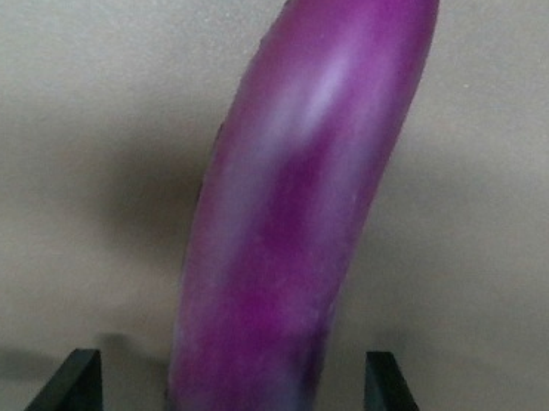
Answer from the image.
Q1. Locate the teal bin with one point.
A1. I can't tell, because I don't see any teal bin.

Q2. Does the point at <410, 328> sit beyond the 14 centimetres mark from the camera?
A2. Yes

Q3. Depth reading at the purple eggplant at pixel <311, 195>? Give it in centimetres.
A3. ~12.6 centimetres

